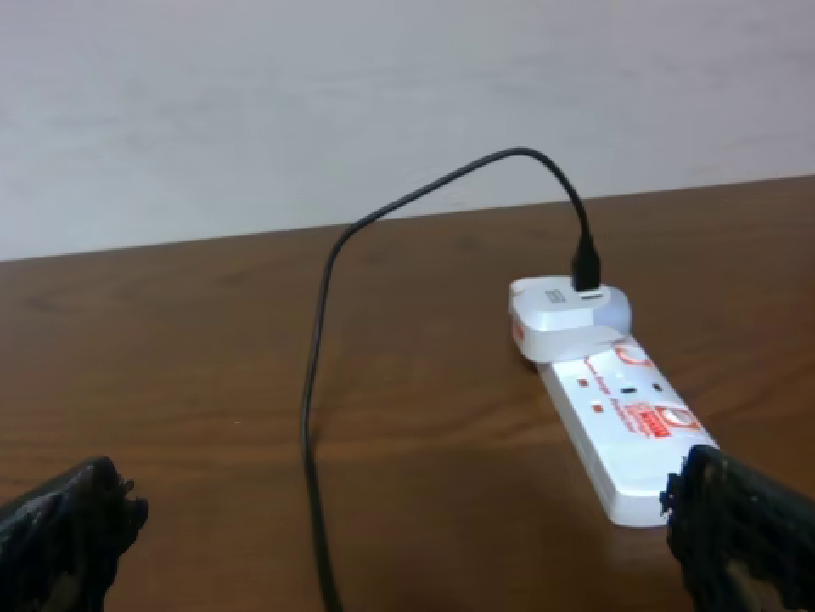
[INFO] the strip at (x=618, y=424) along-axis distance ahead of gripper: 169mm.
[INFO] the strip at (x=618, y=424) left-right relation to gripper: Right.
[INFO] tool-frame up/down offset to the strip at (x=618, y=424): Down by 110mm.
